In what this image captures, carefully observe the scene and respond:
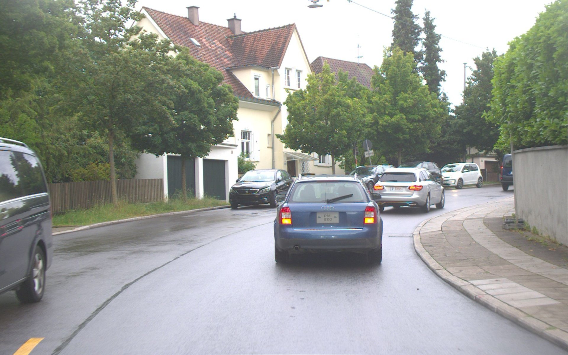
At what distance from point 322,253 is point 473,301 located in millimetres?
3429

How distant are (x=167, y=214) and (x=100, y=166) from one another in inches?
281

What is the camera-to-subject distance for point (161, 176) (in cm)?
4450

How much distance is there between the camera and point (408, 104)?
5625 centimetres

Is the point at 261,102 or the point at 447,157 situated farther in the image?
the point at 447,157

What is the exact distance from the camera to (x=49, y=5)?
2142cm

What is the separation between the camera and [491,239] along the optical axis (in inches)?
791

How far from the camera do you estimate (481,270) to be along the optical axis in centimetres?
1480

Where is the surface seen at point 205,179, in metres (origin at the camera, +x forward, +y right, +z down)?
(46.92, -3.56, 0.25)

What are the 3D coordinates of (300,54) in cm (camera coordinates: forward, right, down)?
(5877, 108, -685)

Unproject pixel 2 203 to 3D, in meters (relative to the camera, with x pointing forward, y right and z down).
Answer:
(10.12, -2.80, 0.29)

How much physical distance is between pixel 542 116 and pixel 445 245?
3013mm

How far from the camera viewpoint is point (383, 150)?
55020mm

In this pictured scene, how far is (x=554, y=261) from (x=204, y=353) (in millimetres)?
8235

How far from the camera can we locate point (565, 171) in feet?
57.7

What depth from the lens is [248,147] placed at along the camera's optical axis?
55.3m

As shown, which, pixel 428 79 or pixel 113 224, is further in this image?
pixel 428 79

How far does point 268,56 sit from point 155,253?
40914mm

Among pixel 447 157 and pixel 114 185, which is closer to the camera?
pixel 114 185

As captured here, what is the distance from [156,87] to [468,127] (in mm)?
37041

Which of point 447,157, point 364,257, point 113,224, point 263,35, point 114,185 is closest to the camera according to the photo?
point 364,257

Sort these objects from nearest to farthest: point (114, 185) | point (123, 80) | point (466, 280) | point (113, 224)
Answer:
point (466, 280) → point (113, 224) → point (123, 80) → point (114, 185)

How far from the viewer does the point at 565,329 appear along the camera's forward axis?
9.43 m
